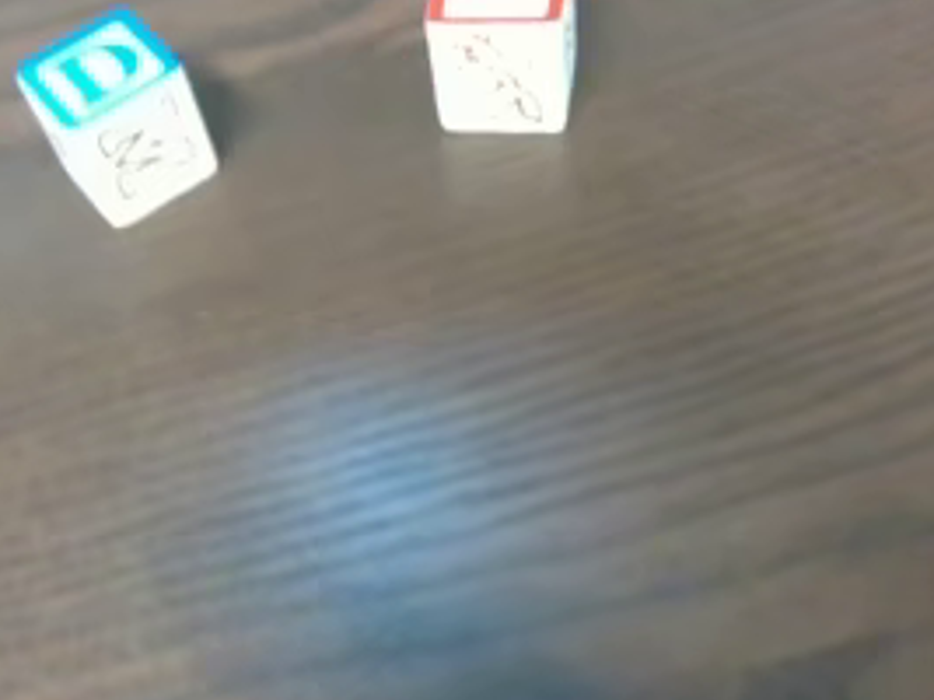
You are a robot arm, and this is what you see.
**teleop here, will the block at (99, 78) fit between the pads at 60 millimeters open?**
yes

